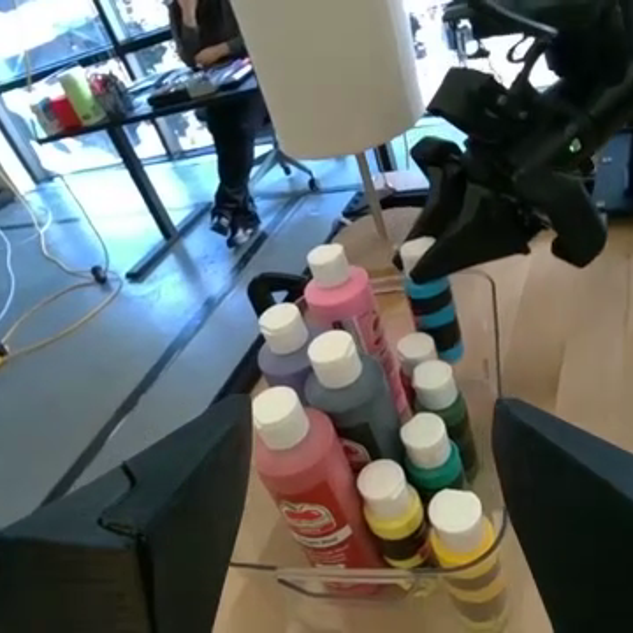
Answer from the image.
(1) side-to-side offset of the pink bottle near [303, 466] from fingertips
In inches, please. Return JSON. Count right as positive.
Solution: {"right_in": -0.7}
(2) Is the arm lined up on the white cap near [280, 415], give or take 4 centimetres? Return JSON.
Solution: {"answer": false}
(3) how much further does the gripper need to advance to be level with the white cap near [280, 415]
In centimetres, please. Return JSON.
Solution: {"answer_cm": 16.4}
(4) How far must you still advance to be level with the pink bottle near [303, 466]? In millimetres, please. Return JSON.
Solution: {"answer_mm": 162}
